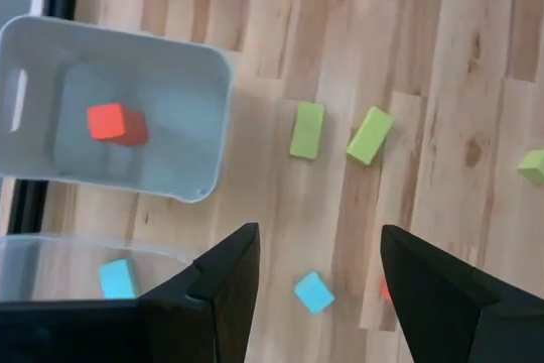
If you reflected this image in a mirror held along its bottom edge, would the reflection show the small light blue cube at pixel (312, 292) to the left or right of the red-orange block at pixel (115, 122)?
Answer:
right
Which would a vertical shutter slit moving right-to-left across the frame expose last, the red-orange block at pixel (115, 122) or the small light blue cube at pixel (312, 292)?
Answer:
the red-orange block
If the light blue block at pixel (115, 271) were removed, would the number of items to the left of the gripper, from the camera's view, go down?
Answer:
yes
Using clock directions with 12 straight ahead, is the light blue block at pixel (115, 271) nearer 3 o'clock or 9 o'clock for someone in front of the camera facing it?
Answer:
3 o'clock
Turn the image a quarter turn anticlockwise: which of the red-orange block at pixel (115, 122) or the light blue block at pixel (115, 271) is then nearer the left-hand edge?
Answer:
the red-orange block
